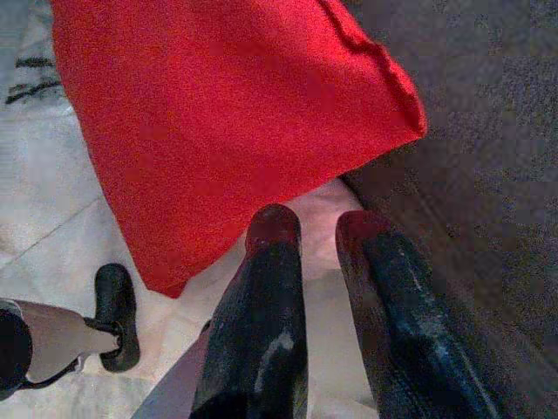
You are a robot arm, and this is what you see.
Q: What is the Euclidean distance between the spot at (x=347, y=133) and the spot at (x=252, y=33)?
(A) 4cm (B) 8cm (C) 16cm
A: (B)
Q: What is the Euclidean distance between the spot at (x=500, y=233) and the spot at (x=210, y=41)?
(A) 22cm (B) 9cm (C) 35cm (D) 14cm
A: (A)
Q: What is the Euclidean distance between the spot at (x=449, y=227) and the spot at (x=309, y=95)?
(A) 4cm (B) 8cm (C) 15cm (D) 2cm
A: (C)
Q: I'd like to know which is nearer the camera: the spot at (x=397, y=216) or the spot at (x=210, y=41).
(A) the spot at (x=397, y=216) (B) the spot at (x=210, y=41)
A: (B)
Q: Estimate how far from the lens the spot at (x=309, y=95) is.
(A) 10cm (B) 19cm
A: (B)
